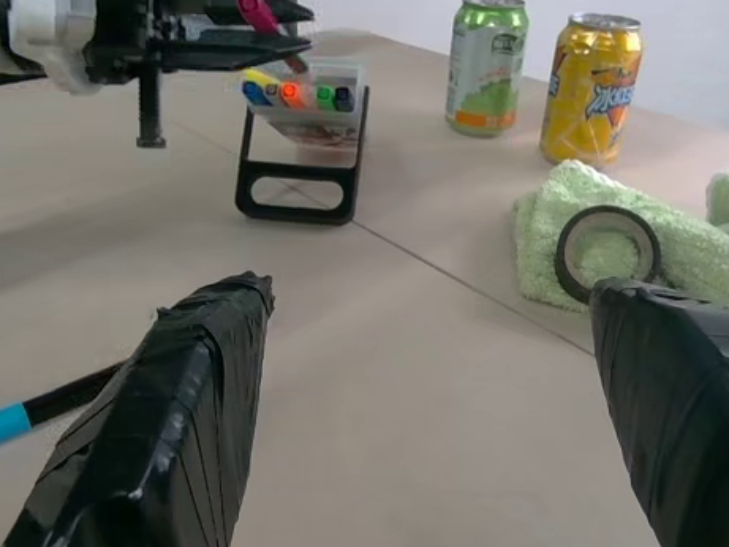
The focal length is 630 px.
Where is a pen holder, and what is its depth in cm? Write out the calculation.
Pixel: (318, 108)
Endpoints: (298, 222), (306, 72)
Apparent size = √((306 - 298)² + (222 - 72)²) = 150 px
Real size ≈ 9.0 cm
Depth = focal length · real size / apparent size = 630 · 9.0 / 150 = 37.8 cm
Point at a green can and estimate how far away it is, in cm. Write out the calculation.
Pixel: (491, 22)
Endpoints: (449, 62), (520, 69)
Apparent size = √((520 - 449)² + (69 - 62)²) = 71 px
Real size ≈ 5.7 cm
Depth = focal length · real size / apparent size = 630 · 5.7 / 71 = 50.6 cm
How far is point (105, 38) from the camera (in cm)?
28.2
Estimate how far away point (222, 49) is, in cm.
29.8
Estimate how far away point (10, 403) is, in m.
0.258
